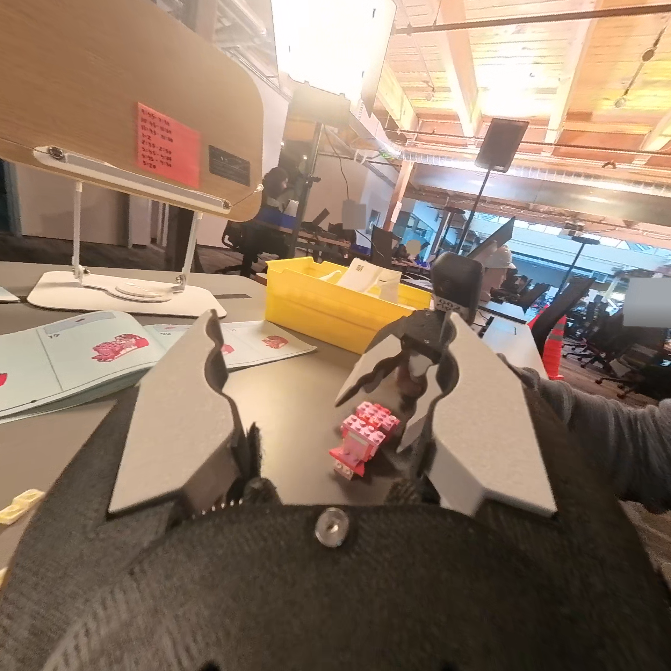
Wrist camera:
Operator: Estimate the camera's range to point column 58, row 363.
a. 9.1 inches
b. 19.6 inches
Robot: a
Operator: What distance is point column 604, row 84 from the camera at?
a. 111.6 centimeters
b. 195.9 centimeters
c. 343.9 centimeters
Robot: c
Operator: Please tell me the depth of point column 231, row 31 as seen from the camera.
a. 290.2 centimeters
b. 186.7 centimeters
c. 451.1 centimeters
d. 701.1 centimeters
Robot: a
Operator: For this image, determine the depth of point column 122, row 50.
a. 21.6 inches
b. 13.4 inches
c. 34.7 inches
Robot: b
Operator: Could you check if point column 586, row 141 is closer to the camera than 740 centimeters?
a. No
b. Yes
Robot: b
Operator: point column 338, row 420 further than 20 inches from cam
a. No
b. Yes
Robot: a
